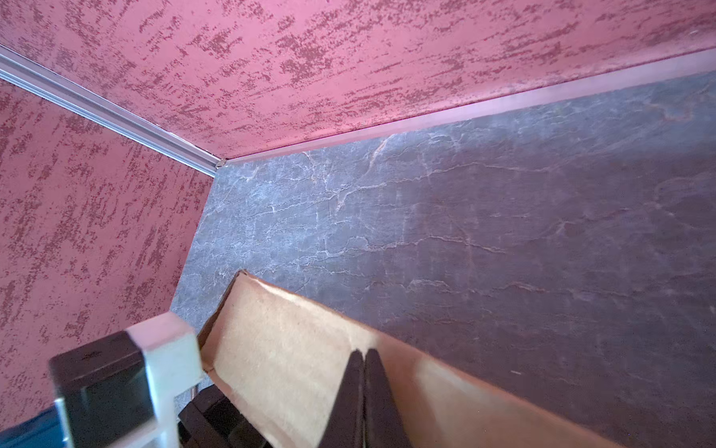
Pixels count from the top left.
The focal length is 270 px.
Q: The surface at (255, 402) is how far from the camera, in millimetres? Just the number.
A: 118
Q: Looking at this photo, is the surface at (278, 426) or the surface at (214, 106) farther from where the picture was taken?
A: surface at (214, 106)
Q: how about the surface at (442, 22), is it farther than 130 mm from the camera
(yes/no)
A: Yes.
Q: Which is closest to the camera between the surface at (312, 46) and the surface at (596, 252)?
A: surface at (596, 252)
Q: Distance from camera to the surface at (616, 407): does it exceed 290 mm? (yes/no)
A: No.
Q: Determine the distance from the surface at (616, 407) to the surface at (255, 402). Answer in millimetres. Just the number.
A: 210
